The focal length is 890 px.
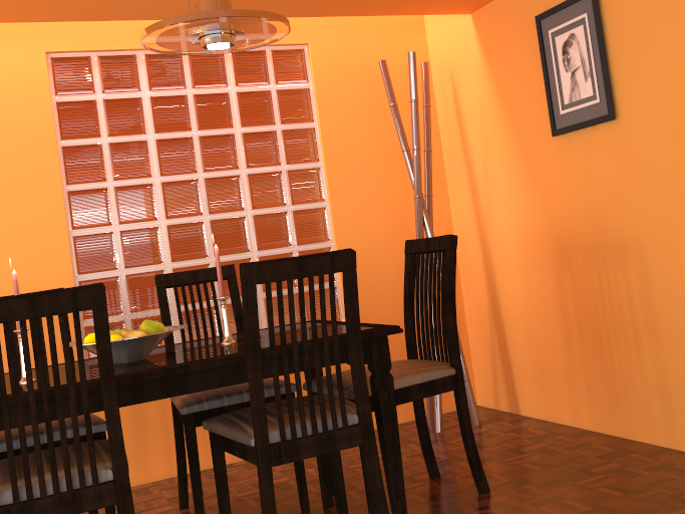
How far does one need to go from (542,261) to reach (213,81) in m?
1.55

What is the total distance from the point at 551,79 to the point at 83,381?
2.04 m

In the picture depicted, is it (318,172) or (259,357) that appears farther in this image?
(318,172)

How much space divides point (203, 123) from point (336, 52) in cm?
69

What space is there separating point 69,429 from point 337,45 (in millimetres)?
2086

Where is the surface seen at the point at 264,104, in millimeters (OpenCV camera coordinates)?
(-335, -653, 3823)

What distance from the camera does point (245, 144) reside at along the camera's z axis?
3.78m

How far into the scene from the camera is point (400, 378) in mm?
2622

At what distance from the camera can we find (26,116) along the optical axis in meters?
3.47

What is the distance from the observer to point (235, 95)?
3.79 meters

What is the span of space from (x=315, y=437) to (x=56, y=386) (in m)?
0.60

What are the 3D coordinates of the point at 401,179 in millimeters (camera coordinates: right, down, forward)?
(269, -354, 4023)

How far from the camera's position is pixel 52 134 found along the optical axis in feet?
11.5

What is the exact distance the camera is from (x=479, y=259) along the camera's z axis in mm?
3918

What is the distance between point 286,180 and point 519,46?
1143mm

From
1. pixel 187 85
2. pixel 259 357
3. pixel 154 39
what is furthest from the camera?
pixel 187 85

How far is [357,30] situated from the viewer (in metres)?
3.98

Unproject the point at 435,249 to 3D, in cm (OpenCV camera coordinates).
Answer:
(30, -2, 283)

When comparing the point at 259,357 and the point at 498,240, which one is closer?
the point at 259,357

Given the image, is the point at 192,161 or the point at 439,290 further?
the point at 192,161

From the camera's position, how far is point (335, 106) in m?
3.92

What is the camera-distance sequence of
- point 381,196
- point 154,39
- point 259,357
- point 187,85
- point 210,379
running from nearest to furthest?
point 259,357
point 210,379
point 154,39
point 187,85
point 381,196

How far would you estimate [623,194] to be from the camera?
295cm
